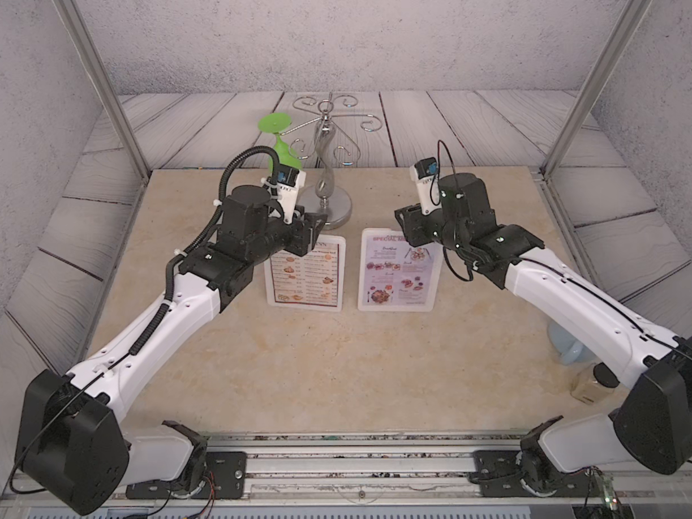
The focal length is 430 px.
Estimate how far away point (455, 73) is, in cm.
104.5
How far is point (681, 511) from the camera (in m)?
0.713
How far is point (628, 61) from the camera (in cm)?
95.1
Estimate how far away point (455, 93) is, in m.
1.089
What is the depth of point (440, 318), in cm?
94.7
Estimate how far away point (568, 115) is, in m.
1.121
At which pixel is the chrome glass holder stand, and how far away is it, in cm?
(330, 202), 113.5 cm
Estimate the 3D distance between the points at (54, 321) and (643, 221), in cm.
124.6
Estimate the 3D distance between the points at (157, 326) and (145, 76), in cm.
75.8
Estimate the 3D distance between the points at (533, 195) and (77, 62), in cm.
119.6
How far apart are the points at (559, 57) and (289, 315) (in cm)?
87.2
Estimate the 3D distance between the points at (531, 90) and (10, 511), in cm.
137.6
